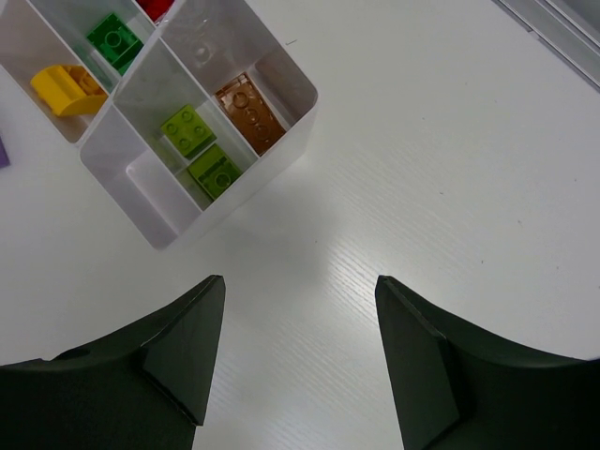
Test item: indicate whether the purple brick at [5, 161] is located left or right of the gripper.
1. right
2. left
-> 2
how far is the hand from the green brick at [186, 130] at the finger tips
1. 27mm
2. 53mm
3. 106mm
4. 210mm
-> 4
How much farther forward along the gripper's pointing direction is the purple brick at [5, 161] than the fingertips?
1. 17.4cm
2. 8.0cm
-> 1
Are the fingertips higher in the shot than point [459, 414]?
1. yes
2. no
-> 1
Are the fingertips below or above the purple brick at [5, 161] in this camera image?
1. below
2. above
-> 1
